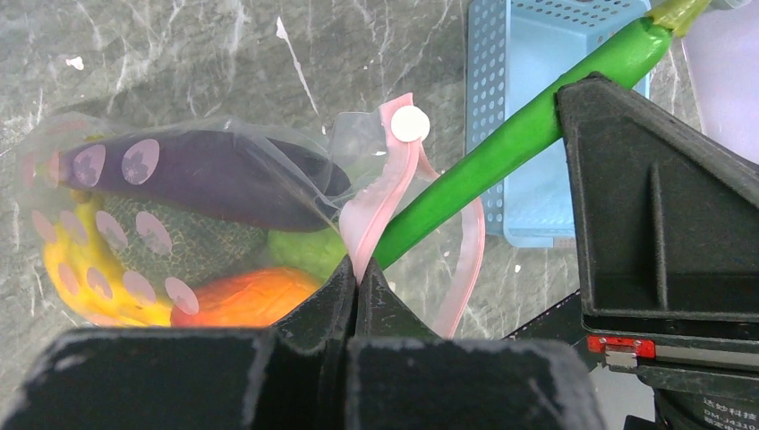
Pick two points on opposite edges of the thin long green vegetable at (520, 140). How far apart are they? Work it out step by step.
Physical size ≈ 1.5 cm
Opposite edges: (505, 121), (532, 156)
Apparent size = sqrt((532 - 505)^2 + (156 - 121)^2) = 44 px
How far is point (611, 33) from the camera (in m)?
0.49
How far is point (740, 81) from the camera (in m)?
0.60
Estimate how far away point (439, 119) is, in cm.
44.8
